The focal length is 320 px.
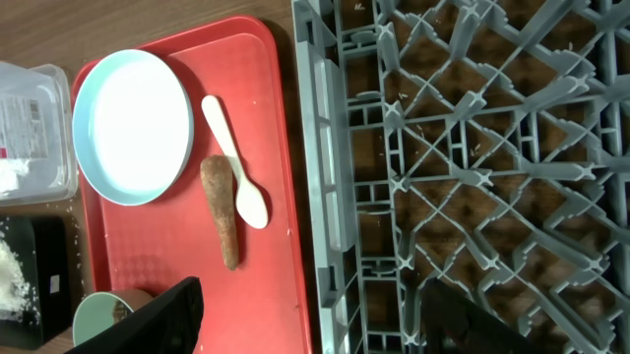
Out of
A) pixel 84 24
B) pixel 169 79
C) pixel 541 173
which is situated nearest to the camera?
pixel 541 173

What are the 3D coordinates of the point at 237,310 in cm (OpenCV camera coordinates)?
(-8.5, 15.3, 36.2)

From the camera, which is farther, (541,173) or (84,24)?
(84,24)

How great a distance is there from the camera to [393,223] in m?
0.295

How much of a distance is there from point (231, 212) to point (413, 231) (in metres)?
0.185

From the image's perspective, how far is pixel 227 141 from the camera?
1.151 feet

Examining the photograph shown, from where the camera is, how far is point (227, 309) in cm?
36.6

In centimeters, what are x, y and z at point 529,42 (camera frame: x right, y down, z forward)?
(16.9, -10.4, 24.5)

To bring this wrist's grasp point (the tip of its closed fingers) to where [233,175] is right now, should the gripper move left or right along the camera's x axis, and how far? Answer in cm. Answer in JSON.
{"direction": "left", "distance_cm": 8.5}

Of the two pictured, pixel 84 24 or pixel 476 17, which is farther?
pixel 84 24

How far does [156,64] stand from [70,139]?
0.594ft

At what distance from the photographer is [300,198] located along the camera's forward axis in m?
0.330

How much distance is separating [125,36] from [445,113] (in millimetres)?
393

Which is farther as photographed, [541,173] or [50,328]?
[50,328]

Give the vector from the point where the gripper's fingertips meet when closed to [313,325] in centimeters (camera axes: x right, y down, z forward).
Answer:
(0.2, 12.2, 23.7)

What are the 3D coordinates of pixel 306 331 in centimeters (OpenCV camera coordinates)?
(-0.6, 16.1, 32.8)

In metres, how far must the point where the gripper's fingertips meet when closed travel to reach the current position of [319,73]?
0.193

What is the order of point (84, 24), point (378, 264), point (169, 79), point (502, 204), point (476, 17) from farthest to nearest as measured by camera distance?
point (84, 24)
point (169, 79)
point (378, 264)
point (502, 204)
point (476, 17)

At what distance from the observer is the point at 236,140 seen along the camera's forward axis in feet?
1.159

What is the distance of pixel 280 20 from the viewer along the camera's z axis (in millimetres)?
332

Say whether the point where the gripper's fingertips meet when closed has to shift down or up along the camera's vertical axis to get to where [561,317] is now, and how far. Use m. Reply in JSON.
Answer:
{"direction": "down", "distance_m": 0.064}

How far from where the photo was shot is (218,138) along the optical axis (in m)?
0.355

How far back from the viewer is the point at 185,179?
0.378m

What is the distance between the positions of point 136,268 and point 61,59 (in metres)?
0.308

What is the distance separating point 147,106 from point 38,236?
232 mm

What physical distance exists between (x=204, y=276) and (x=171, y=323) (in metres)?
0.326

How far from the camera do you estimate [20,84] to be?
392 mm
